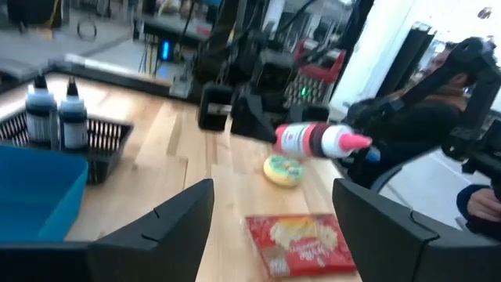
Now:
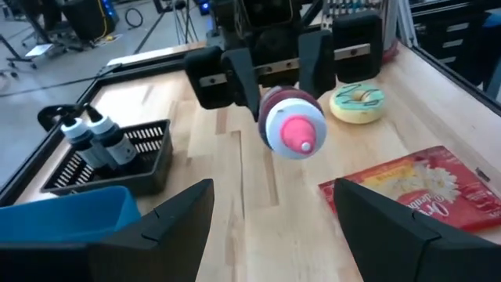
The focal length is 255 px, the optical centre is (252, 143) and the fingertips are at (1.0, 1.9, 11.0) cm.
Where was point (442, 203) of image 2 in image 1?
[326, 249]
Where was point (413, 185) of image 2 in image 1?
[311, 233]
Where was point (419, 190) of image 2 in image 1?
[314, 237]
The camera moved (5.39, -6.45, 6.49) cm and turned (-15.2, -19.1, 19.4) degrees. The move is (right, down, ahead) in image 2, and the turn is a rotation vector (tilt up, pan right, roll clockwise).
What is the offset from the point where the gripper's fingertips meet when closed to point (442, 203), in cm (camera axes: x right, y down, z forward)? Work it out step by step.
In image 1: (326, 249)
Lens distortion: small
Without the rotation = (326, 249) rotated by (15.2, 19.1, -19.4) degrees = (448, 140)
Disparity in y = 140 - 203 = -63 px
Pixels from centre = 140 - 143 = -3 px
Depth = (focal length * move down - pixels from centre * move ahead) / disparity = (255 * (-6.45) - (-3) * 6.49) / (-63) = (-1644.75 - (-19.47)) / (-63) = -1625.28 / (-63) = 25.8 cm
Right of the camera ≈ 19.6 cm
Down from the camera ≈ 6.1 cm
Offset = (right, down, depth) - fingertips = (19.6, 6.1, 25.8) - (1.0, 1.9, 11.0) = (18.6, 4.2, 14.8) cm
Between the fingers? no
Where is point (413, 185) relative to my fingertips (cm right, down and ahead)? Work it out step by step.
In image 1: (311, 233)
Lens distortion: small
Without the rotation = (311, 233) rotated by (15.2, 19.1, -19.4) degrees = (425, 129)
Disparity in y = 129 - 185 = -56 px
Pixels from centre = 129 - 143 = -14 px
Depth = (focal length * move down - pixels from centre * move ahead) / disparity = (255 * (-6.45) - (-14) * 6.49) / (-56) = (-1644.75 - (-90.86)) / (-56) = -1553.89 / (-56) = 27.7 cm
Right of the camera ≈ 17.7 cm
Down from the camera ≈ 4.6 cm
Offset = (right, down, depth) - fingertips = (17.7, 4.6, 27.7) - (1.0, 1.9, 11.0) = (16.7, 2.7, 16.7) cm
Between the fingers? no
